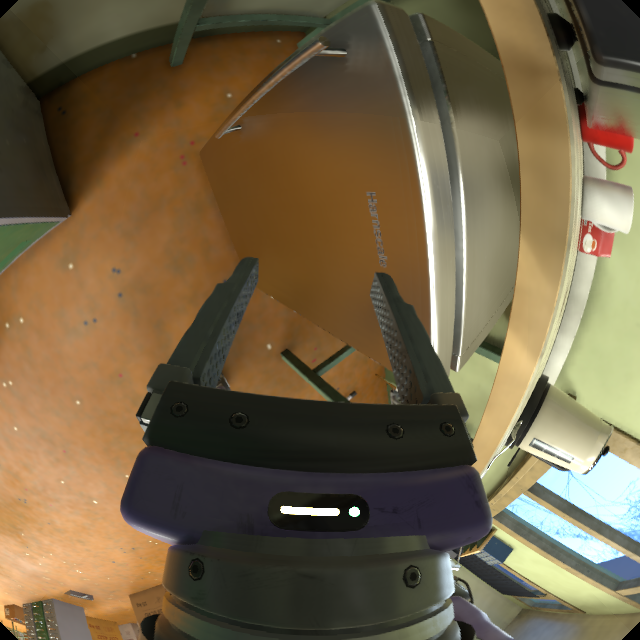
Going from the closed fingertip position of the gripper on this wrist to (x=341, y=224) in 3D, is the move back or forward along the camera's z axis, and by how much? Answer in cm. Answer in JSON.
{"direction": "forward", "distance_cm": 15.3}

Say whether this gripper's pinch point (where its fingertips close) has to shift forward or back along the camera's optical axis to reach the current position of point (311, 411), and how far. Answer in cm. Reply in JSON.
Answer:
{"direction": "back", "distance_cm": 10.5}

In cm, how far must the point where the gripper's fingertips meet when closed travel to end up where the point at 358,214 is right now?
15.6

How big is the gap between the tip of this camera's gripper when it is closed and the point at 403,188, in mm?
131

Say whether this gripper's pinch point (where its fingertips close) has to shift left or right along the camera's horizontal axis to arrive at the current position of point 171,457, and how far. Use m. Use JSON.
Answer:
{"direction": "left", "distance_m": 0.028}

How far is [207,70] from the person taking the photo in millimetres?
536

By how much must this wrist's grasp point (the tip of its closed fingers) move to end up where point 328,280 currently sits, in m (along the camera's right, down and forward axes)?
(0.016, -0.036, 0.258)

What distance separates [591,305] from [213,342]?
86.6 centimetres

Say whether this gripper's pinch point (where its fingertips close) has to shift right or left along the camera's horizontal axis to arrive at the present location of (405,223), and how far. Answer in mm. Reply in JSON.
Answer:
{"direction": "right", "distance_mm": 86}

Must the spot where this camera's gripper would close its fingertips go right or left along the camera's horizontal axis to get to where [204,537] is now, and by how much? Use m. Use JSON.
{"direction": "left", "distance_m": 0.018}

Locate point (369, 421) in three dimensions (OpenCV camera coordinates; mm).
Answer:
(12, 25, 60)

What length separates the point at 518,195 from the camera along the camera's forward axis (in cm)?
33.8

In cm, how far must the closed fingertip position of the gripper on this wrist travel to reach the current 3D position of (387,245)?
14.3

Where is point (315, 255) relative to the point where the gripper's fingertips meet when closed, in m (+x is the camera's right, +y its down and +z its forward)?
(-0.005, -0.075, 0.248)

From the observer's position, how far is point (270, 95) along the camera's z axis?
26.5 centimetres

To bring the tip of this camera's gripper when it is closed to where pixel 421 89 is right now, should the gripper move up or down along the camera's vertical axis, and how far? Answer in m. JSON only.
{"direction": "up", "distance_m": 0.167}

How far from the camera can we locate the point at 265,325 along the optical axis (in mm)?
1029

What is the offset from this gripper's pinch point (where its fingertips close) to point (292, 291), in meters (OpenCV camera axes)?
(-0.058, -0.035, 0.415)

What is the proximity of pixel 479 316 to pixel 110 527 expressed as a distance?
1.88 meters

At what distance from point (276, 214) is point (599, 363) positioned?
3.217ft
